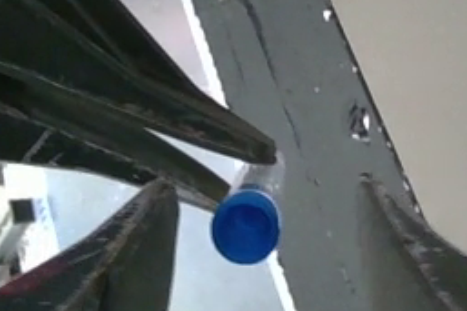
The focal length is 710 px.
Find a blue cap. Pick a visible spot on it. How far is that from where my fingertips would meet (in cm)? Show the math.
Where the fingertips would meet: at (267, 194), depth: about 14.9 cm
Blue cap: at (246, 222), depth: about 13.5 cm
Forward = object depth - fingertip depth = 13.5 - 14.9 = -1.4 cm
Right of the fingertips: about -0.4 cm
Down from the fingertips: about 0.4 cm
Total distance = sqrt(forward^2 + right^2 + down^2) = sqrt((-1.4)^2 + (-0.4)^2 + 0.4^2) = 1.5 cm
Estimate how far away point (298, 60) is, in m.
0.427
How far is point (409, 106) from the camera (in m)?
0.362
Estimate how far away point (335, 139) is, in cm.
40.2
